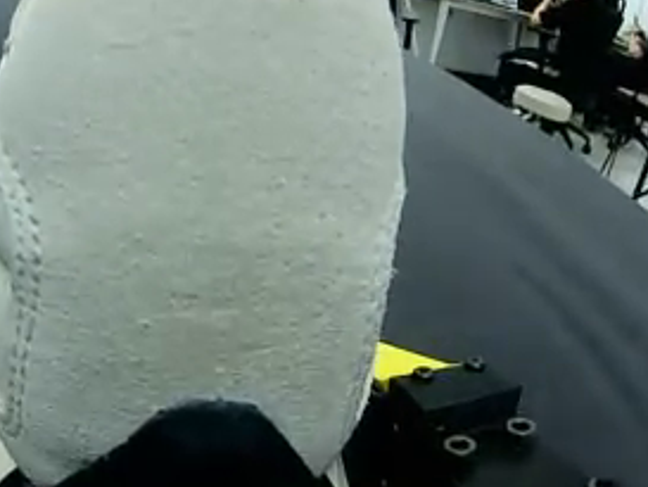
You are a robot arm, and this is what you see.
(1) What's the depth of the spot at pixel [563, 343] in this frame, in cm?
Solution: Approximately 19.2 centimeters.
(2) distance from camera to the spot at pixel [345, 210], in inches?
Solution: It's about 2.7 inches away.
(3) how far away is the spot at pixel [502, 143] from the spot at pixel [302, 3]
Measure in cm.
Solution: Around 36.2 centimeters, point to point.
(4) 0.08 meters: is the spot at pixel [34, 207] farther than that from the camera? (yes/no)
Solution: No.
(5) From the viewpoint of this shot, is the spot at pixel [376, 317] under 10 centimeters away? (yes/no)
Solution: Yes.
